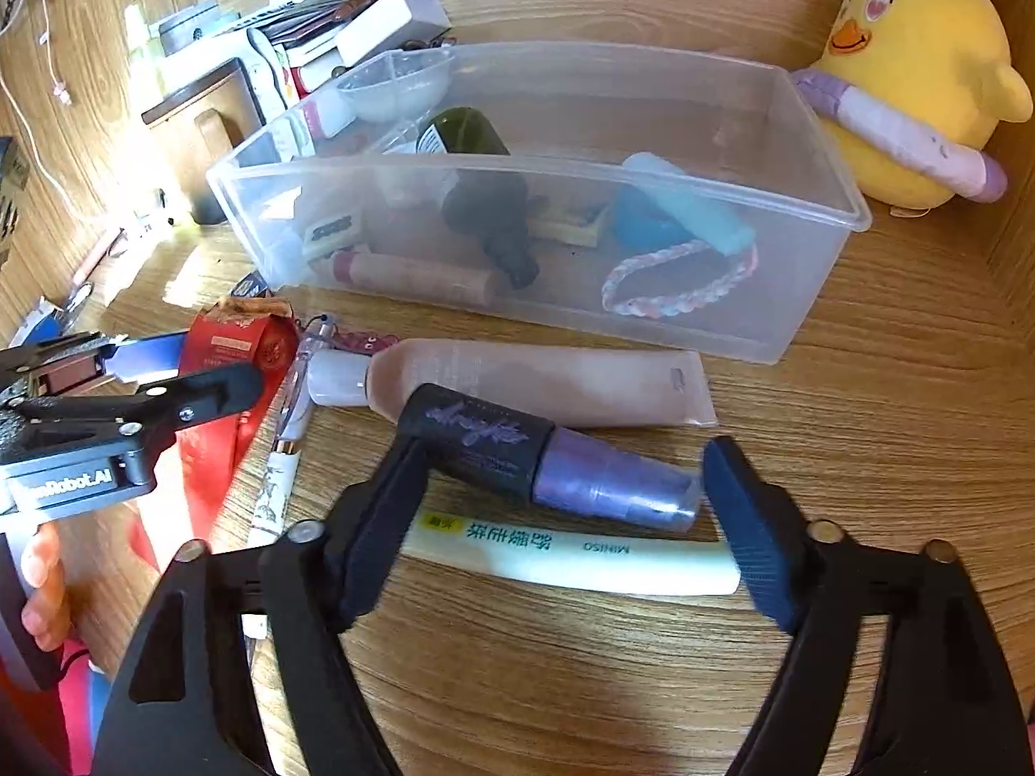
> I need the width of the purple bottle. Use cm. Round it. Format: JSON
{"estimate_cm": 2}
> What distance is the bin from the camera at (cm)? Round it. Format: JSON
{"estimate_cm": 13}
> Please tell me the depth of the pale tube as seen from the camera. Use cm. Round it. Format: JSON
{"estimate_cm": 11}
